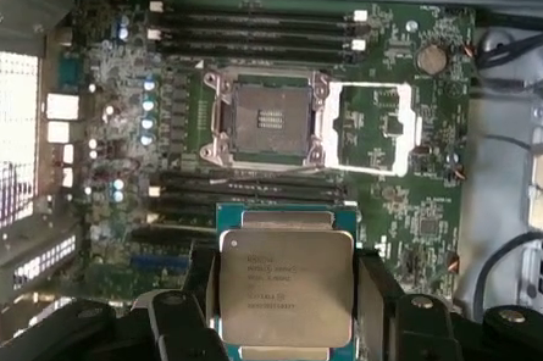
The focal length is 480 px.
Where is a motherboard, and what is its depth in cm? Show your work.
Position in the image: (251, 100)
Endpoints: (81, 143), (464, 164)
Size in the image = √((464 − 81)² + (164 − 143)²) = 384 px
Real size ≈ 28.8 cm
Distance = focal length × real size / size in the image = 480 × 28.8 / 384 = 36.0 cm
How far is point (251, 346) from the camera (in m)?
0.156
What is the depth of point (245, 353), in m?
0.157
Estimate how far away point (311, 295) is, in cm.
15.5
